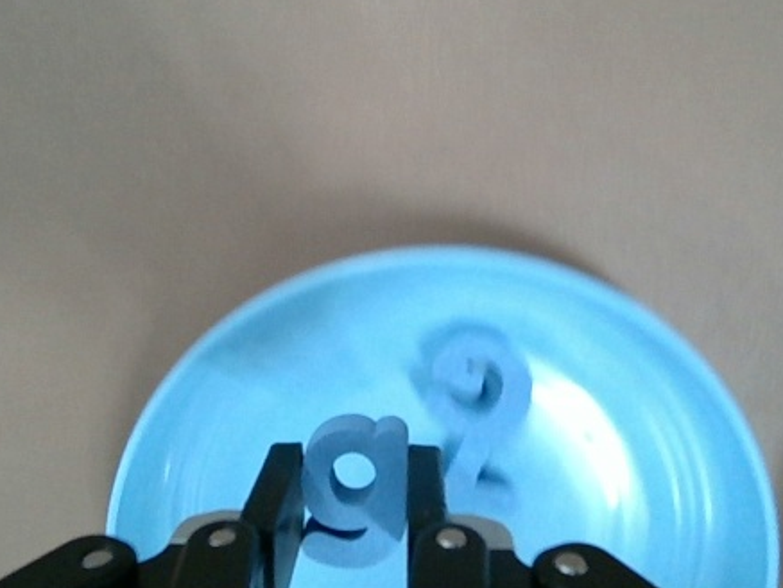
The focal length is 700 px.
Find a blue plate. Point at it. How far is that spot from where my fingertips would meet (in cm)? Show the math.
Where the fingertips would meet: pixel (354, 506), depth ≈ 16.4 cm
Blue plate: pixel (633, 459), depth ≈ 21.7 cm
Ahead = object depth - fingertip depth = 21.7 - 16.4 = 5.3 cm
Right of the fingertips ≈ 8.4 cm
Down from the fingertips ≈ 0.5 cm
Distance = sqrt(ahead^2 + right^2 + down^2) = sqrt(5.3^2 + 8.4^2 + 0.5^2) = 9.9 cm
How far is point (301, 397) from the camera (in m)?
0.213
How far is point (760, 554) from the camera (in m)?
0.201
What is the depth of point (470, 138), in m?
0.207
